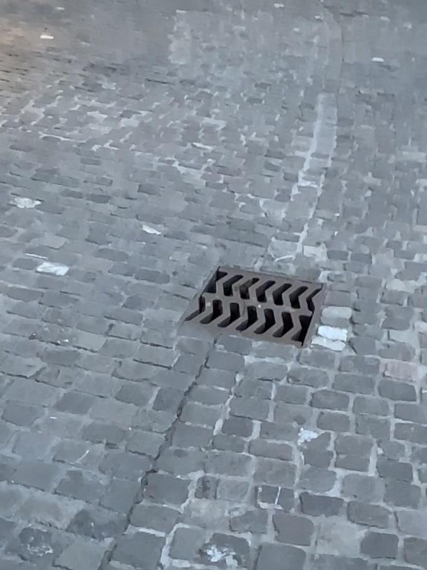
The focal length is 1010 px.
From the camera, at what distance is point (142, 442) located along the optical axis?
2.38 meters

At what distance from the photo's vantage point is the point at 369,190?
4349mm

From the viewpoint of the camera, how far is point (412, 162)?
15.6 feet

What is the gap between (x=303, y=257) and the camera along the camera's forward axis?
3582 mm

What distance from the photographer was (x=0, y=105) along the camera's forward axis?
193 inches

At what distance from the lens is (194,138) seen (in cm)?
477

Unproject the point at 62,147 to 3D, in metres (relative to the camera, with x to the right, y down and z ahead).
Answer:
(-0.66, -0.60, 4.39)

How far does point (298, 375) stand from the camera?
9.02 ft

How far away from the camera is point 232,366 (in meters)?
2.77

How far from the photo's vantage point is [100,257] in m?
3.35

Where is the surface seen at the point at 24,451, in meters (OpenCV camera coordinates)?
(-0.41, 0.36, 2.27)
